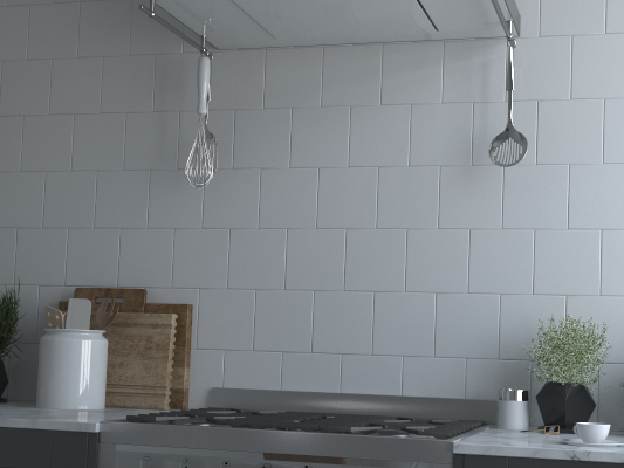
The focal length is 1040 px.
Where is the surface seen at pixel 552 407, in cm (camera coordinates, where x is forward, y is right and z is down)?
(238, 56, 41)

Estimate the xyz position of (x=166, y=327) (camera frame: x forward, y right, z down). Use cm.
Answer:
(283, -39, 25)

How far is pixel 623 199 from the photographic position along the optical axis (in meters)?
2.56

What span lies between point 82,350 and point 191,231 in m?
0.45

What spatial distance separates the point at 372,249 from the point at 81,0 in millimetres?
1163

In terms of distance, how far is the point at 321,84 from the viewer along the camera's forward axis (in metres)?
2.85

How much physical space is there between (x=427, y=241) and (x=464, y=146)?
0.87ft

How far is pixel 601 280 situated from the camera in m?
2.55

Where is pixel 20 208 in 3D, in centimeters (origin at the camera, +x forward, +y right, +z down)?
(310, -85, -7)

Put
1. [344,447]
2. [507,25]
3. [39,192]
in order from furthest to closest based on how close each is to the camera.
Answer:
1. [39,192]
2. [507,25]
3. [344,447]

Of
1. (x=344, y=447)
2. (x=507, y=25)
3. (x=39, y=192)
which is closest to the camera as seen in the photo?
(x=344, y=447)

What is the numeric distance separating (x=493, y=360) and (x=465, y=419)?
0.17 m

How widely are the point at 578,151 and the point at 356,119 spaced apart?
60 cm

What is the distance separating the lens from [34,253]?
10.1ft

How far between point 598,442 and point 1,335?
1673mm

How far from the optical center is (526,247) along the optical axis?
2.62 meters

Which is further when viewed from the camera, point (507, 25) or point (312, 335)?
point (312, 335)

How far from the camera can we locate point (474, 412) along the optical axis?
2.59 m

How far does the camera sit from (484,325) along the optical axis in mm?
2633

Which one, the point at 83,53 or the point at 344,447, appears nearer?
the point at 344,447

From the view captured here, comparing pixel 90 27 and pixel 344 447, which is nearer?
pixel 344 447

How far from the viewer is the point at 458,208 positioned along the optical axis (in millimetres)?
2691

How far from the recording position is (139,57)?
304 centimetres
